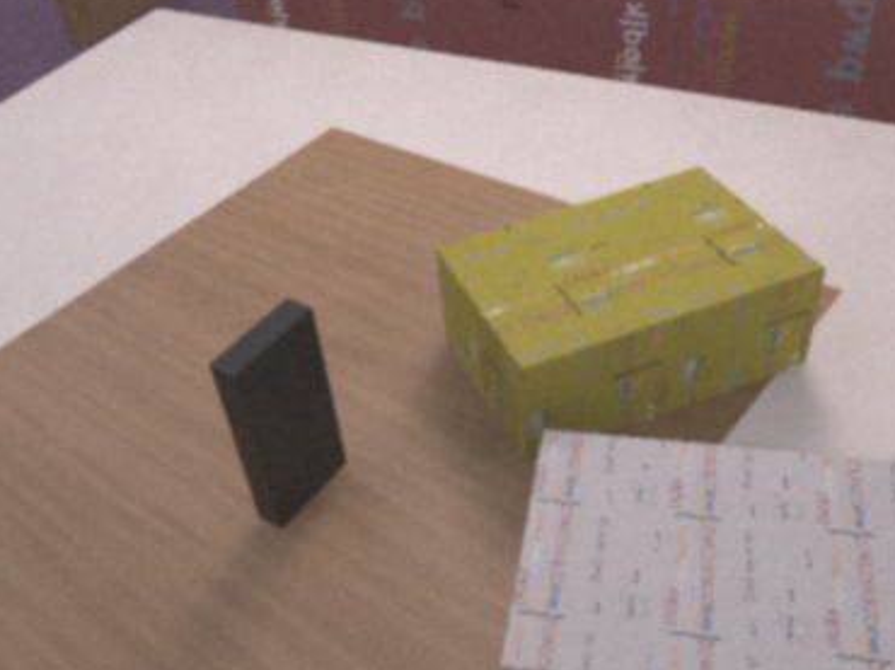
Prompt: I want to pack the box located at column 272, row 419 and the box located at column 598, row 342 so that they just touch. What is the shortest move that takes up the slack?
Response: 72 mm

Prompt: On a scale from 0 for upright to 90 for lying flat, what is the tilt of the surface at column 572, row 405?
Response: 0 deg

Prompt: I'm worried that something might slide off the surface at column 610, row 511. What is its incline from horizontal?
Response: 0 deg

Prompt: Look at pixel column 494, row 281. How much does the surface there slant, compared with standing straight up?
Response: 90 deg

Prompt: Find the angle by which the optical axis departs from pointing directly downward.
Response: 50 deg

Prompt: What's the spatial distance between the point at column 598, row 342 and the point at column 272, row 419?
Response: 137 mm

